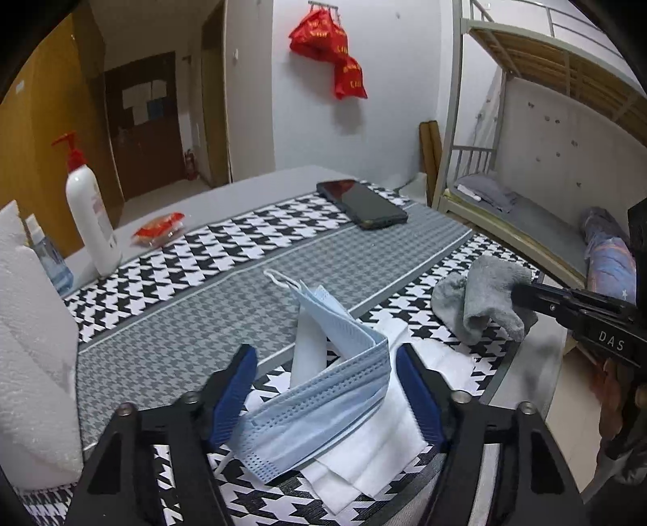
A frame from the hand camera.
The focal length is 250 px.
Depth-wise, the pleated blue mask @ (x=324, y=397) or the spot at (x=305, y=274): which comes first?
the pleated blue mask @ (x=324, y=397)

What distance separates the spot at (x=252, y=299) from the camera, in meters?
0.215 meters

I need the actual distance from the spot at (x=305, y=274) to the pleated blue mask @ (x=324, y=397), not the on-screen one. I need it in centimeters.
14.9 centimeters

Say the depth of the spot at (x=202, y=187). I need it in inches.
104.5 inches

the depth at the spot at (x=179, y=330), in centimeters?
18.4 centimeters

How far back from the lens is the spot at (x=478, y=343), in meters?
0.177 meters

